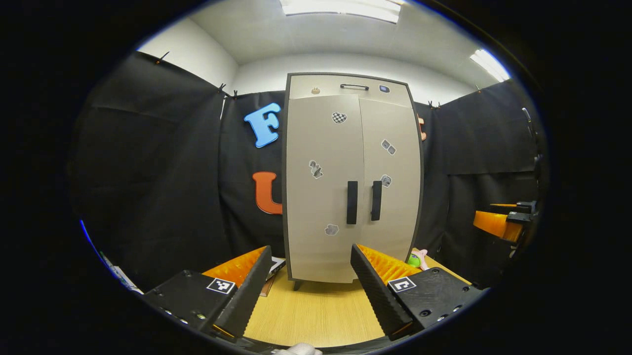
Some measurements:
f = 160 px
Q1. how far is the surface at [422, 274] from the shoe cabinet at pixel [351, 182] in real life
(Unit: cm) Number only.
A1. 36.6

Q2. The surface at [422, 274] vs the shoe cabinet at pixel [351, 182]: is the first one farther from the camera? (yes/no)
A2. no

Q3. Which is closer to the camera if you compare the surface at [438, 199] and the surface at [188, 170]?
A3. surface at [188, 170]

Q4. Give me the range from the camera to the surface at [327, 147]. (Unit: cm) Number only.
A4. 43.8

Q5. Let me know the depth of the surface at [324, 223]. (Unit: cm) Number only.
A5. 45.6

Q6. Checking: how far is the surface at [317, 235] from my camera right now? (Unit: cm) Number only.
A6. 46.5

